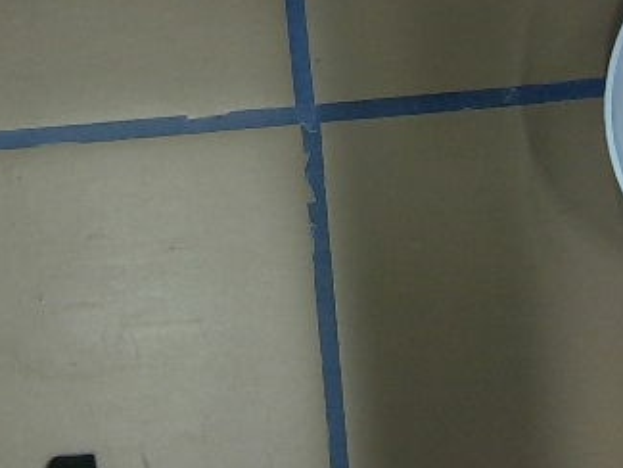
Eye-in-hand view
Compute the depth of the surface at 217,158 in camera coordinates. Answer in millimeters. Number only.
465
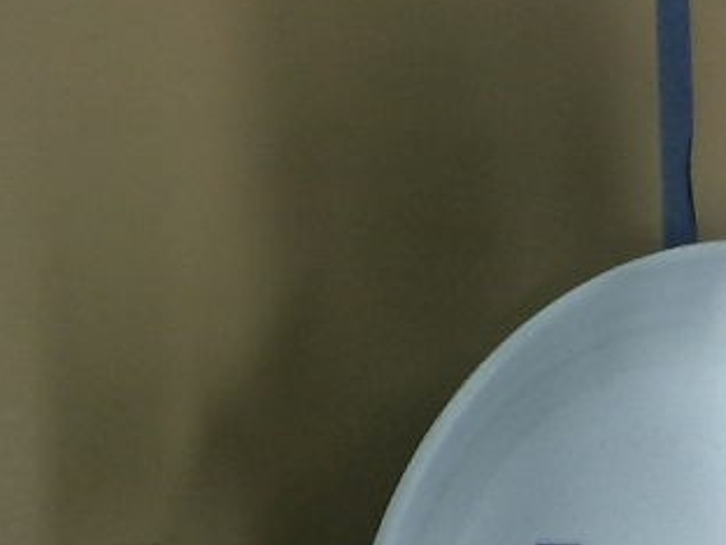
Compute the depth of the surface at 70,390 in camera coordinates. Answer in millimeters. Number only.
227
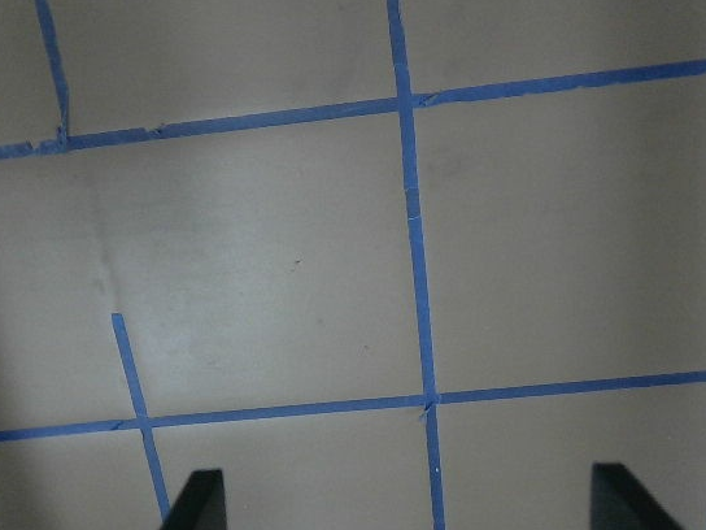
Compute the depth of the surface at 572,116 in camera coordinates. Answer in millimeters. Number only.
426
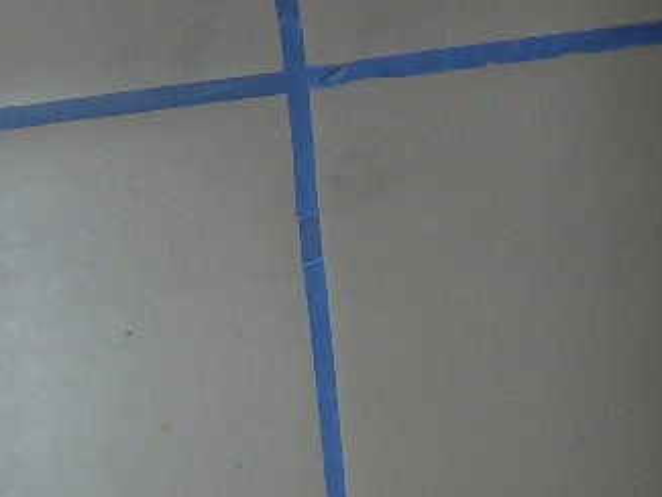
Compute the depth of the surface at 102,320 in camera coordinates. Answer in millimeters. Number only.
453
